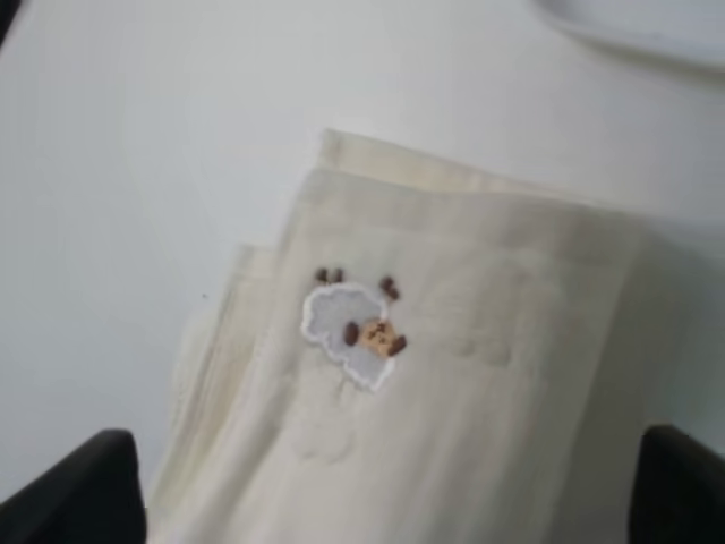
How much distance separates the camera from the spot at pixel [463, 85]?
22.3 centimeters.
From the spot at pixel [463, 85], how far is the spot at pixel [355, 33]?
5.0 centimeters.
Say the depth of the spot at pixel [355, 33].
24.8 centimeters.
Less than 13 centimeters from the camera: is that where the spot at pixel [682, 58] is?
No.
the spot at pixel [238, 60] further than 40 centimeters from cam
No.
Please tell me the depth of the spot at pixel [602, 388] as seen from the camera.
18.9 centimeters.
